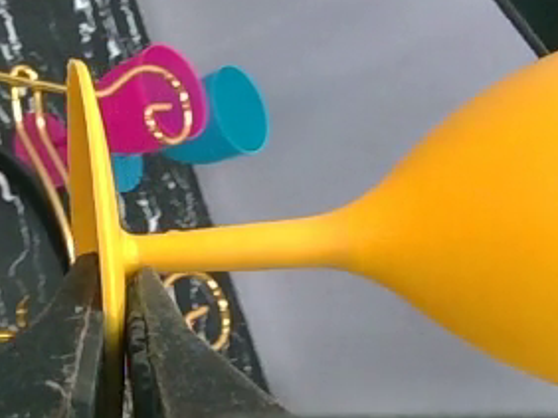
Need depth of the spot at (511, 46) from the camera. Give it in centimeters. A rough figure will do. Looks like 77 centimeters.
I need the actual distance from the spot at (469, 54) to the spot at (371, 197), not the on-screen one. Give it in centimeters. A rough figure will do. 66 centimeters
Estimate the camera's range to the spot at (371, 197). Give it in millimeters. The depth is 164 millimeters.
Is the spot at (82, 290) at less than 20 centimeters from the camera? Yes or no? yes
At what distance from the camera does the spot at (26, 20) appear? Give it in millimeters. That's 738 millimeters.
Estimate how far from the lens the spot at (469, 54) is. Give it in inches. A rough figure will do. Depth: 31 inches.
